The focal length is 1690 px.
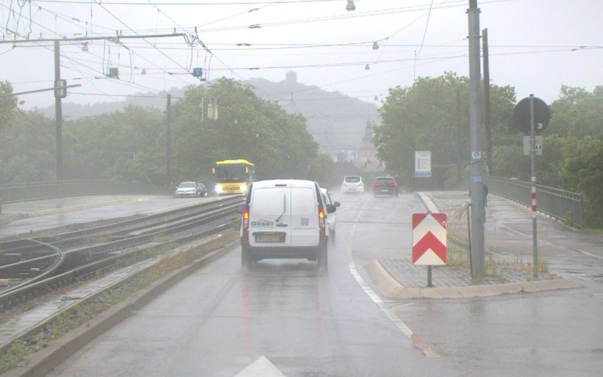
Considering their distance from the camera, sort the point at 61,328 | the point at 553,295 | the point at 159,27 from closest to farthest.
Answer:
the point at 61,328, the point at 553,295, the point at 159,27

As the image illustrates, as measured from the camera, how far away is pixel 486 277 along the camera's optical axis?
80.8ft

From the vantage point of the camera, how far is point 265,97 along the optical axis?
81.5 feet

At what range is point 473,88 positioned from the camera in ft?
80.7

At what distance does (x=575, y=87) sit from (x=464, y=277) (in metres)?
3.17

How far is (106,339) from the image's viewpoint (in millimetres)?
16845

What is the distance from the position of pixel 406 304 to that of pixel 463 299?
837mm

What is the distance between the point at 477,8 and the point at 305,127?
3.03 m

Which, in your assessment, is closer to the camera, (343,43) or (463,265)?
(463,265)

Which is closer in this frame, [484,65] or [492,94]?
[484,65]

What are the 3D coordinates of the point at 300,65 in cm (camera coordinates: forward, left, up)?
(2666, 2, 192)

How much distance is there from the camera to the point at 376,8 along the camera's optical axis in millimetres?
24756

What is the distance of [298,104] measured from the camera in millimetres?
26665

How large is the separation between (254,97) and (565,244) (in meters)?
5.02

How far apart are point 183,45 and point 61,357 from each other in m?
13.0

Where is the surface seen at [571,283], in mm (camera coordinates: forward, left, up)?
(26469, -4228, -1487)

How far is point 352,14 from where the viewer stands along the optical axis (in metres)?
24.8

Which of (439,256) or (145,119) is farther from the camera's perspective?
(145,119)

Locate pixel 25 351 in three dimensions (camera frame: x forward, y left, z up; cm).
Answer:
(1434, 235, -138)

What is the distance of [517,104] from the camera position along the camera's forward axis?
2458cm

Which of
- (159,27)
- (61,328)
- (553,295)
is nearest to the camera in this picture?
(61,328)

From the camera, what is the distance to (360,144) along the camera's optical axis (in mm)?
24822

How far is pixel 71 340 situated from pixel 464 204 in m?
10.1
